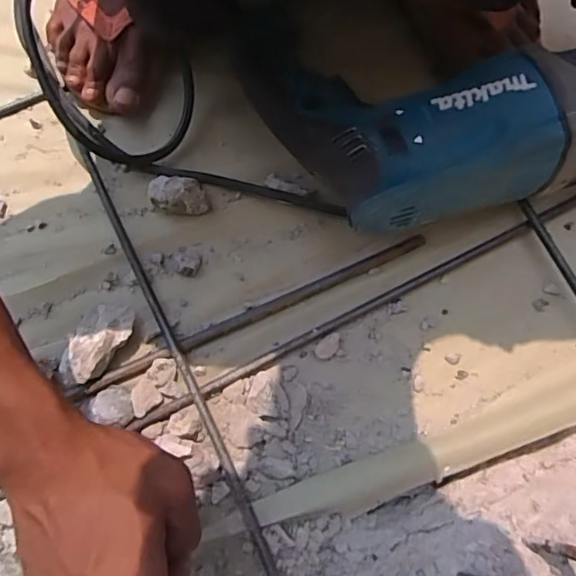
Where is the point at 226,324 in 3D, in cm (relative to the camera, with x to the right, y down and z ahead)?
(-4.3, 2.5, 38.6)

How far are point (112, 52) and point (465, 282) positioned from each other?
318 millimetres

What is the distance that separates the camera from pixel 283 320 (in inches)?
15.38

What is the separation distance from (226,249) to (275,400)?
0.376 ft

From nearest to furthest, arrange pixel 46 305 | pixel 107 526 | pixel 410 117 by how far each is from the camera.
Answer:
pixel 107 526
pixel 410 117
pixel 46 305

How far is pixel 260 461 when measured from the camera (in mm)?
360

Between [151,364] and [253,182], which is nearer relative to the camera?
[151,364]

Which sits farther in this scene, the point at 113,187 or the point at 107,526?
the point at 113,187

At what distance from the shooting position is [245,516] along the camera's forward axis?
1.122 feet

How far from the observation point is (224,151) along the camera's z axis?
42.8 cm

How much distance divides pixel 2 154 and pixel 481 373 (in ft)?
1.289

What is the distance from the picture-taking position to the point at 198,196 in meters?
0.397

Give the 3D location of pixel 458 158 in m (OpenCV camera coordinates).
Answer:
(0.100, -0.077, 0.327)

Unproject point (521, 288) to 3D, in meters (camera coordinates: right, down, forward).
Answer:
(0.167, 0.000, 0.408)

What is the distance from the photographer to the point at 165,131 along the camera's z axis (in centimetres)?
42.6

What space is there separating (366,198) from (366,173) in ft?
0.050

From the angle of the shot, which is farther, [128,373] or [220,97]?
[220,97]

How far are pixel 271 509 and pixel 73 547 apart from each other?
141mm

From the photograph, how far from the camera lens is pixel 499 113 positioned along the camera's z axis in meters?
0.336

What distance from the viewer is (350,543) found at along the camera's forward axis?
0.352 m

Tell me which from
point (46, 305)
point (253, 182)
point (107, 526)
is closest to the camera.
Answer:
point (107, 526)

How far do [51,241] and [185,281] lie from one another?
0.107 m

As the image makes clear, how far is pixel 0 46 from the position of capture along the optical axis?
1.450ft
